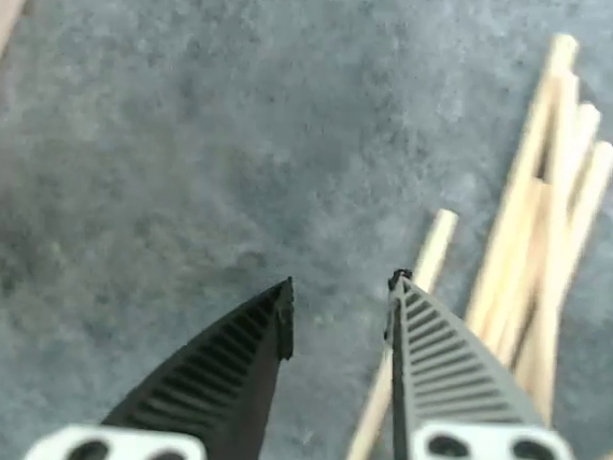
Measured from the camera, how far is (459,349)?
10.0cm

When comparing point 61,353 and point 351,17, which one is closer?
point 351,17

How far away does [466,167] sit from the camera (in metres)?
0.144

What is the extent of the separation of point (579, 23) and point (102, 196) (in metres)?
0.152

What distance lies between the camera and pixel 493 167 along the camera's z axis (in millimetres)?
144

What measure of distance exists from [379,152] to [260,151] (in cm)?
3.6

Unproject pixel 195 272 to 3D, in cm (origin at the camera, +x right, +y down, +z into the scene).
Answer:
(-3.6, 1.4, 15.6)

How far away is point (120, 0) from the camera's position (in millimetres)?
149

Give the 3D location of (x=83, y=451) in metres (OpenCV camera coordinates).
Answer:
(-0.034, 0.034, 0.075)

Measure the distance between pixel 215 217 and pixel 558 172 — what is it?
0.336 feet

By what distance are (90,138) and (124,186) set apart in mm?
19

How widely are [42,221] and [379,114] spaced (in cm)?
11.4

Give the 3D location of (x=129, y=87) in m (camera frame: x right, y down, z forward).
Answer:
(-0.055, -0.044, 0.151)

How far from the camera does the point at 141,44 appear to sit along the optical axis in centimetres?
14.9

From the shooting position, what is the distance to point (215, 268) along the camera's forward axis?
6.12 inches

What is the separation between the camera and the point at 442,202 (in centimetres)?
14.6

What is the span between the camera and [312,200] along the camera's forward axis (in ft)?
0.490

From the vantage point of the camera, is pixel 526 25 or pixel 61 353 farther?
pixel 61 353

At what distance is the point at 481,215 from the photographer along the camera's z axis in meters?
0.146

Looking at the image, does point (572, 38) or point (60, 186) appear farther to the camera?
point (60, 186)

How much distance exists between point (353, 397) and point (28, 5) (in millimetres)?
161
